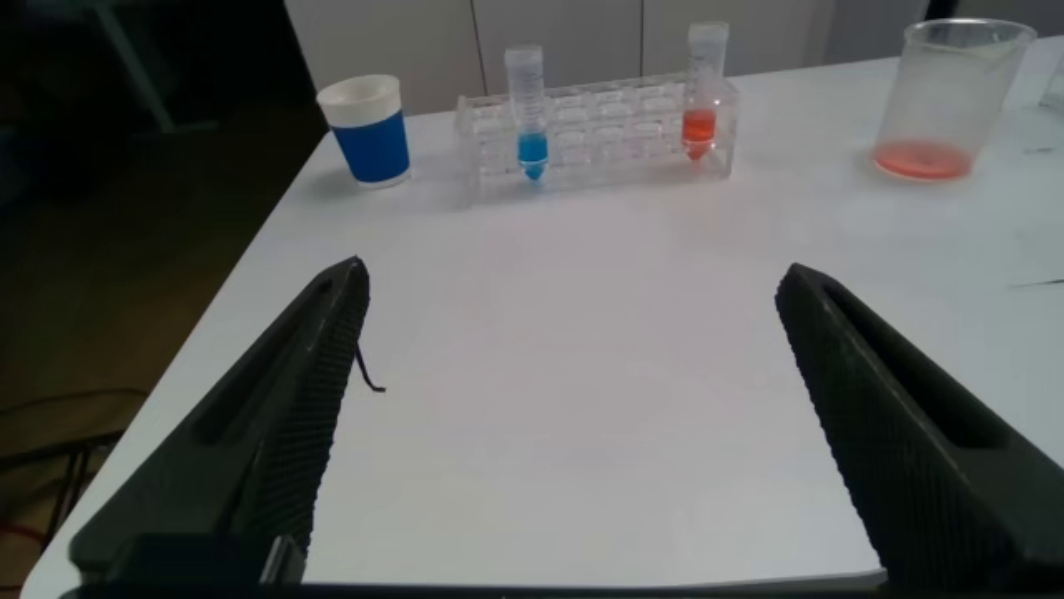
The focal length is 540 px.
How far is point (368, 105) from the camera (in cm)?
47.8
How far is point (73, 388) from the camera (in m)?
1.540
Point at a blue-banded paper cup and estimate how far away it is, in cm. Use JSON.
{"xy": [353, 123], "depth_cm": 48.8}
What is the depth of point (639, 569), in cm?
23.6
